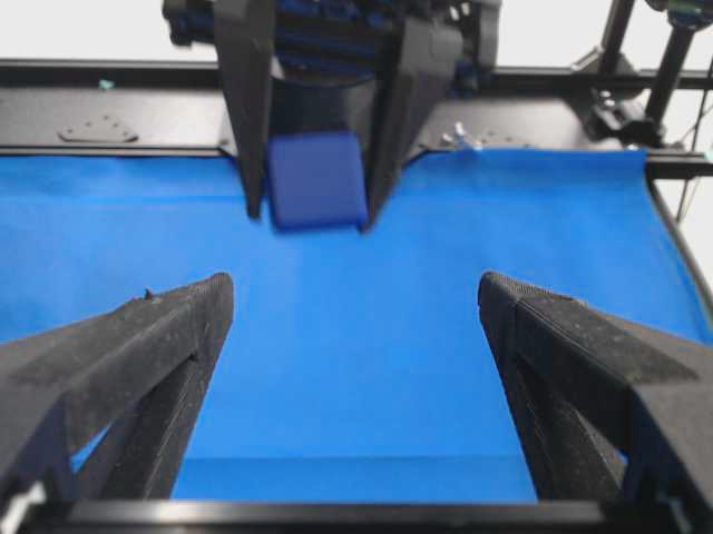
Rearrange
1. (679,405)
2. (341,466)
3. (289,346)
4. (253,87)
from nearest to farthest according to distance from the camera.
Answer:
(679,405)
(253,87)
(341,466)
(289,346)

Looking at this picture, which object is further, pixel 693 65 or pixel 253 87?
pixel 693 65

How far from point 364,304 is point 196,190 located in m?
0.202

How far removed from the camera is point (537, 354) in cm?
12.5

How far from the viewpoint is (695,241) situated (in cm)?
63.1

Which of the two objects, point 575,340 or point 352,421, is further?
point 352,421

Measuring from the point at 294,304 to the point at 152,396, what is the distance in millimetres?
417

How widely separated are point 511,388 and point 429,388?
0.366 metres

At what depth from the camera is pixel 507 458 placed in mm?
464

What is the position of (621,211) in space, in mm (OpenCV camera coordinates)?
(254, -46, 649)

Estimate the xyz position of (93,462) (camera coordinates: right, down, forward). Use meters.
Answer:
(-0.045, 0.036, 0.128)

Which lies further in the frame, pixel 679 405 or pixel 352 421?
pixel 352 421

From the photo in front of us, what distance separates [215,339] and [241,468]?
0.320m

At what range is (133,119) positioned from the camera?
74.4 cm

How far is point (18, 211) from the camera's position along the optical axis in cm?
62.4

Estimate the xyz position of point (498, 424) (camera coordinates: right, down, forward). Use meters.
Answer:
(0.105, 0.111, 0.483)

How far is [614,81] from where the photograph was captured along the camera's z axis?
2.685 ft

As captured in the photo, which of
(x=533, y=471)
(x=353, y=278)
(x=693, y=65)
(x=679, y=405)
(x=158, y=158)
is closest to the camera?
(x=679, y=405)

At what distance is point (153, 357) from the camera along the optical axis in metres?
0.120

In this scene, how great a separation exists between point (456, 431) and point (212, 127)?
421 millimetres

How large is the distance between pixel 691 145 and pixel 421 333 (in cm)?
39.3

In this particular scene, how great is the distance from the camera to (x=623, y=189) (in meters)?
0.670

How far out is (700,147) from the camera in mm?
730
